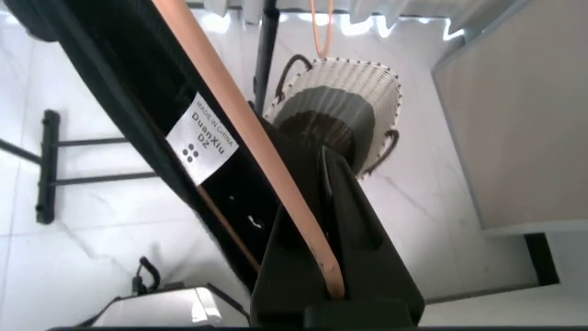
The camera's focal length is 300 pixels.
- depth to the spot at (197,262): 104.3 centimetres.
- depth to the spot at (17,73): 110.5 centimetres.
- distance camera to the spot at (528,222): 108.3 centimetres.
